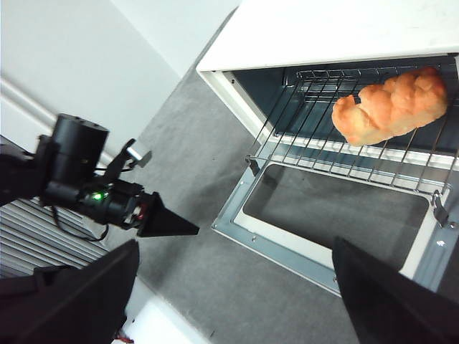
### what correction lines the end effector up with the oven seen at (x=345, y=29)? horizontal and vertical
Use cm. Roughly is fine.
Right by 9 centimeters and up by 8 centimeters

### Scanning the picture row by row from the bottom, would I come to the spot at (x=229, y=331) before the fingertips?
Yes

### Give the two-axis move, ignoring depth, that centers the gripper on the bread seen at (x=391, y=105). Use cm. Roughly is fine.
Right by 15 centimeters and up by 2 centimeters

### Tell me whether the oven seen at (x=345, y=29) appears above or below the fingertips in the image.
Above

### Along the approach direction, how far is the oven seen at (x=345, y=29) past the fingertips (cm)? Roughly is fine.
~20 centimeters

